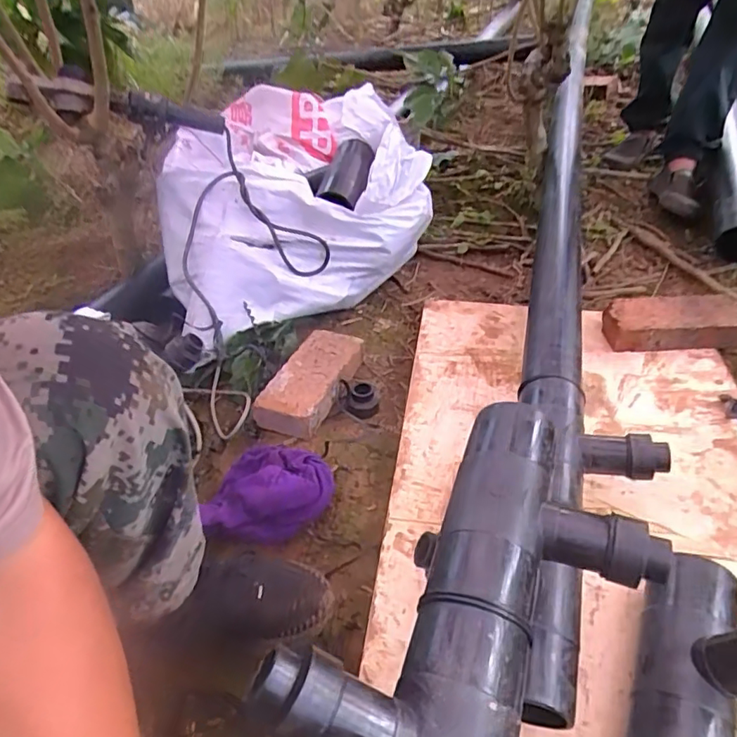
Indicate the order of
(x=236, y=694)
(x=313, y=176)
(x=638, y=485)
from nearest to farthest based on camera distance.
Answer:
(x=236, y=694), (x=638, y=485), (x=313, y=176)

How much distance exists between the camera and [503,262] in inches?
51.44

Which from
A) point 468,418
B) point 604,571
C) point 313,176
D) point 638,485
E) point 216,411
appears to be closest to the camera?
point 604,571

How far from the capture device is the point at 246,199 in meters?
1.025

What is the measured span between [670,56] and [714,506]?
1.750m

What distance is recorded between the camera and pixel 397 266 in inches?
44.84

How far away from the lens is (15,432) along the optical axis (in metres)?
0.290

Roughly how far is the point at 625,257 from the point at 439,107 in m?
0.583

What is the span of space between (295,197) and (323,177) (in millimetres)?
137

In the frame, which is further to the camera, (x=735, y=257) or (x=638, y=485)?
(x=735, y=257)

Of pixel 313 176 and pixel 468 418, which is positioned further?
pixel 313 176

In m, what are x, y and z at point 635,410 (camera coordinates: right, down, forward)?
(0.439, 0.069, 0.884)

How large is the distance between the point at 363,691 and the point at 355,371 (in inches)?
27.70

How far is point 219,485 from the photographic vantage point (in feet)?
2.911

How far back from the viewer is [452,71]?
136.1cm

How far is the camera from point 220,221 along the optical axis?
1.028 meters

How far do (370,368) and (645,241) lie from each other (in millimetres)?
814

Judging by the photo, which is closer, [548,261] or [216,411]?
[216,411]

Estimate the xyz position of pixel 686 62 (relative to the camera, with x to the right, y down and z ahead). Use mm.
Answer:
(1164, -1121, 1967)

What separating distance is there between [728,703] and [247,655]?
19.55 inches

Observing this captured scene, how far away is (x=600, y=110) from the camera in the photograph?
213.9 centimetres

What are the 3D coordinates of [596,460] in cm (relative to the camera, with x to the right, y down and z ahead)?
(29.5, 11.9, 69.6)

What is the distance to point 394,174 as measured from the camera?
105.0cm
